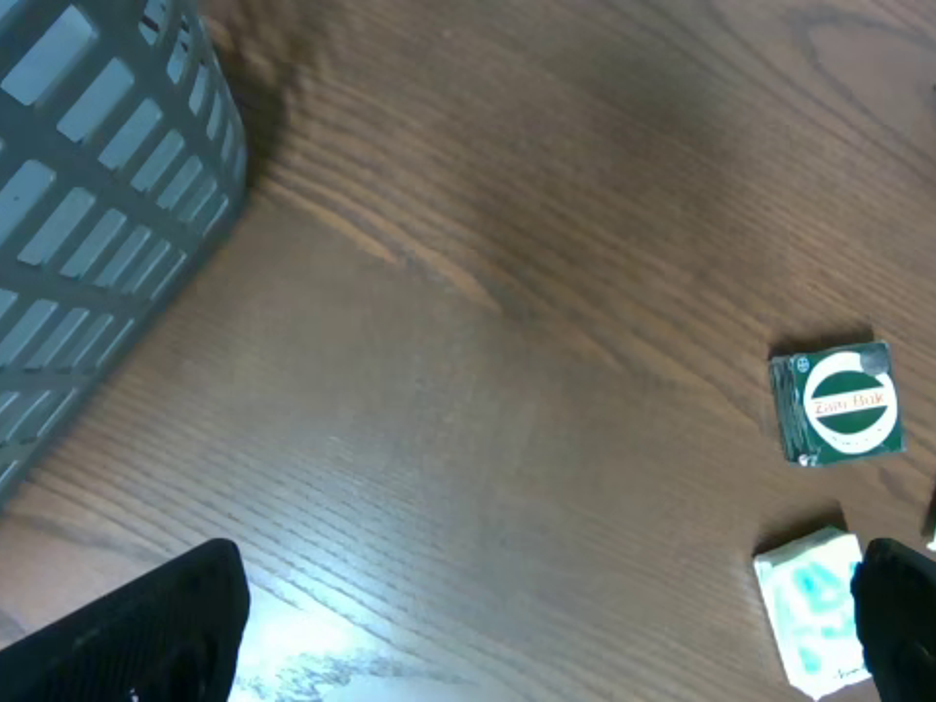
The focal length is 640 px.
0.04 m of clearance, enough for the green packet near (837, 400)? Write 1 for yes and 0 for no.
0
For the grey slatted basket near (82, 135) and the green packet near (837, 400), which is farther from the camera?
the green packet
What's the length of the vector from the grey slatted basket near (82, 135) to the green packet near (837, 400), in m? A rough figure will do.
about 0.35 m
